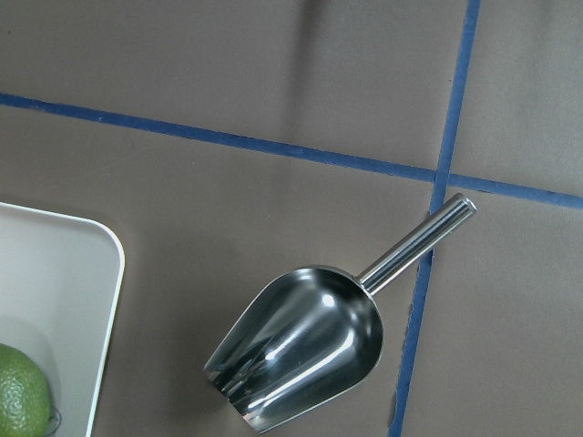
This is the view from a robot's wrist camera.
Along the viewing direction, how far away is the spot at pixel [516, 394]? About 34.1 centimeters.
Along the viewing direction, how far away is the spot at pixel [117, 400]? About 35.0 centimeters.
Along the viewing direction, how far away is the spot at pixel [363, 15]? About 35.1 centimeters.
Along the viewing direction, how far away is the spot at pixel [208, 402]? About 34.8 centimeters.
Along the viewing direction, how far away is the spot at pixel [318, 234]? About 34.8 centimeters.
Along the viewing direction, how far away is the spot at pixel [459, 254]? About 34.5 centimeters.
